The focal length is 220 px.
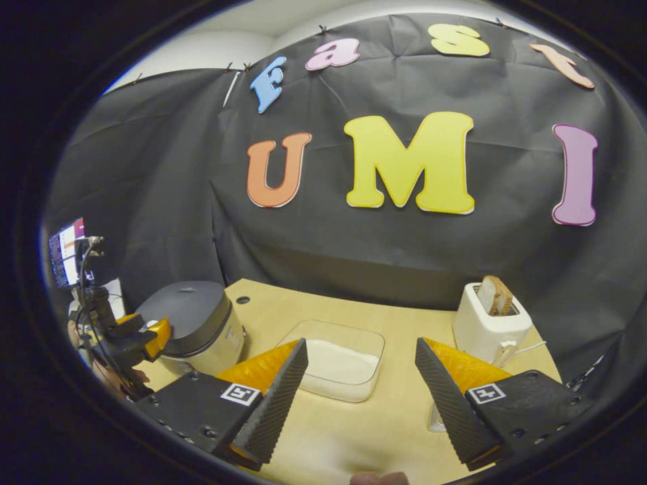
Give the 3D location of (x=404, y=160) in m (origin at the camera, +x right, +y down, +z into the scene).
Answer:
(0.204, -0.251, 0.523)

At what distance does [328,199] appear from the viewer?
0.692m

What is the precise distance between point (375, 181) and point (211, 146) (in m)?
0.890

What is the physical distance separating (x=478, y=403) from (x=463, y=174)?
555 millimetres

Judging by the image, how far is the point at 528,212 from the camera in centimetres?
35.8

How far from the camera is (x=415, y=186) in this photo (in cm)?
52.5

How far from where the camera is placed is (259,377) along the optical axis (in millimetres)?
87

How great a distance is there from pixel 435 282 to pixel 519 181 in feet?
1.319

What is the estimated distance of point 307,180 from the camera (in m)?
0.723

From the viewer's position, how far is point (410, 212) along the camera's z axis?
0.553 m

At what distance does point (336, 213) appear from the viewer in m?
0.686

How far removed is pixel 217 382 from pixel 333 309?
674 millimetres

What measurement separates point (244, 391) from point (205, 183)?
3.970 feet

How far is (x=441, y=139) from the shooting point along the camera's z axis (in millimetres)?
450

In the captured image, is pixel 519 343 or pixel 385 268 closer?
pixel 519 343

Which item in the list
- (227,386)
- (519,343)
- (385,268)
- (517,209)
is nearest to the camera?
(227,386)

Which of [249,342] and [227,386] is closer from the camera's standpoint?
[227,386]

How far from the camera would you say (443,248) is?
1.715 ft

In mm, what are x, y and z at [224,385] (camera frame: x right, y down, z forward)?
(-46, 66, 68)

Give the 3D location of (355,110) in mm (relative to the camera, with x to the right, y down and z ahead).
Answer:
(78, -463, 567)

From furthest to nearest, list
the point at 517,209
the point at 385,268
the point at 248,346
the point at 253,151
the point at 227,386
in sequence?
1. the point at 253,151
2. the point at 385,268
3. the point at 248,346
4. the point at 517,209
5. the point at 227,386

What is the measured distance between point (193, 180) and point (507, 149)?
127.1cm

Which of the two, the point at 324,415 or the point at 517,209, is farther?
the point at 517,209
